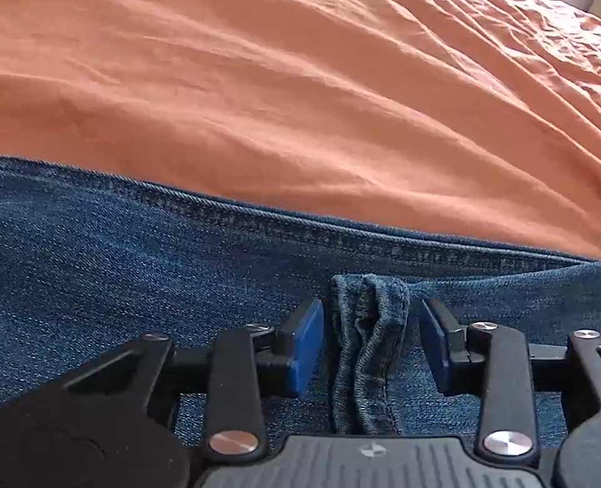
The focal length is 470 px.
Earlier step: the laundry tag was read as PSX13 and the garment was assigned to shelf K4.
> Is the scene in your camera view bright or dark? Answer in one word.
Bright
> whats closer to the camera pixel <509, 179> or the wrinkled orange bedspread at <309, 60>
pixel <509, 179>
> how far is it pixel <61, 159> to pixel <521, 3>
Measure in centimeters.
71
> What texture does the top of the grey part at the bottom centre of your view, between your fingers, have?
Parallel raised ridges
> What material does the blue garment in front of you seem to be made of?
The blue garment seems to be made of denim.
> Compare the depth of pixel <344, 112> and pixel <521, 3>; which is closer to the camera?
pixel <344, 112>
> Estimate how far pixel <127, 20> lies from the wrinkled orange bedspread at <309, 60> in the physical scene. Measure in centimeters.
13
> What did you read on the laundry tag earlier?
The laundry tag read PSX13.
